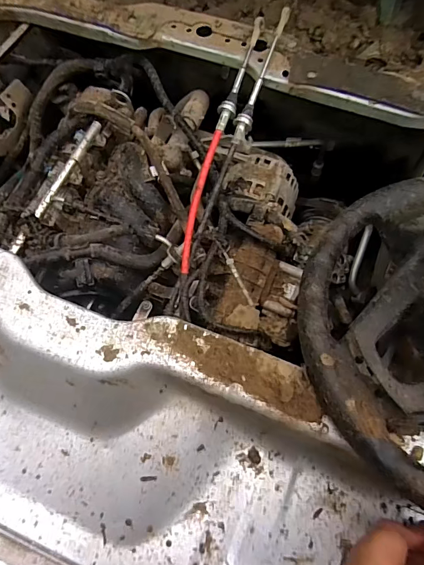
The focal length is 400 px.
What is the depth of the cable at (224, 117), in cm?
57.7
